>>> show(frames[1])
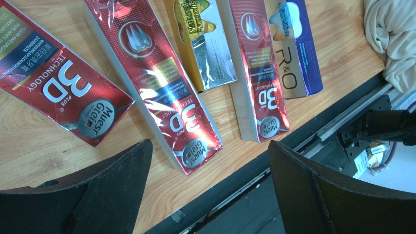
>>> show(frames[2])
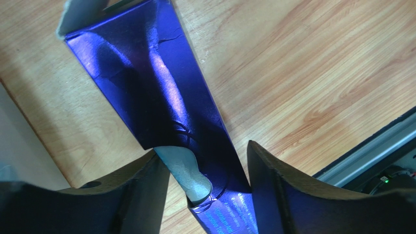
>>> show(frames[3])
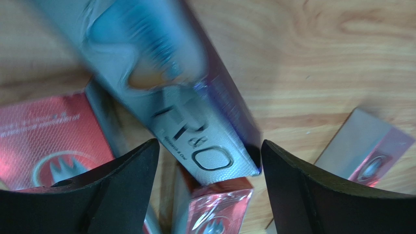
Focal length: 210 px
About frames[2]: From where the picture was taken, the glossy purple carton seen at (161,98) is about 84 mm away.
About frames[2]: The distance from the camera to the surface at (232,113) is 159 mm.
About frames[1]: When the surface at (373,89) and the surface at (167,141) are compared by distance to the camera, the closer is the surface at (167,141).
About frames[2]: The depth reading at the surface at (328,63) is 166 mm.
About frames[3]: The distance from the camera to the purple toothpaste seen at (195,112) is 114 mm.
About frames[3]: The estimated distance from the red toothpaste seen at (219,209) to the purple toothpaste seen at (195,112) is 91 mm.
